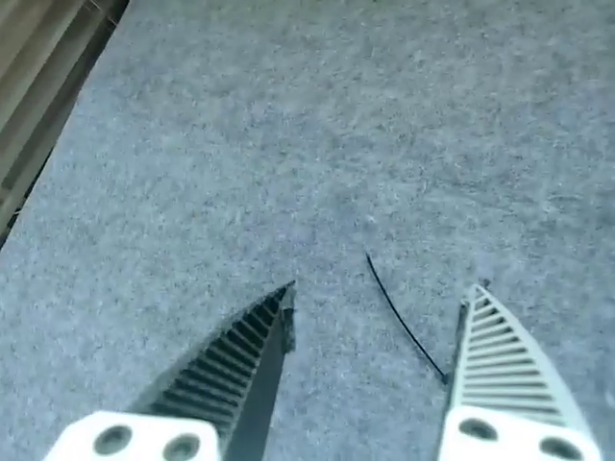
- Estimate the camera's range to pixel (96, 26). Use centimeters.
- 39.3 cm.
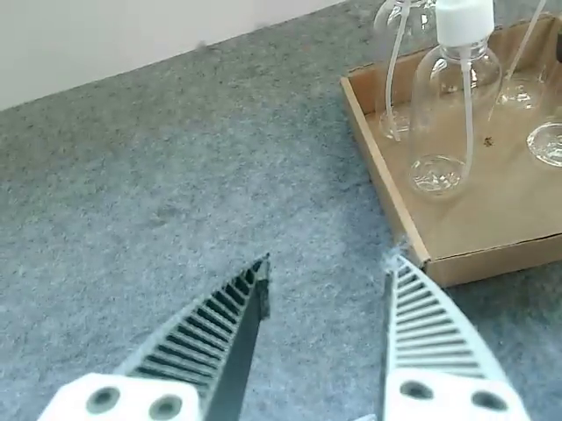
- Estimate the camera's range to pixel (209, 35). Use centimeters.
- 39.8 cm.
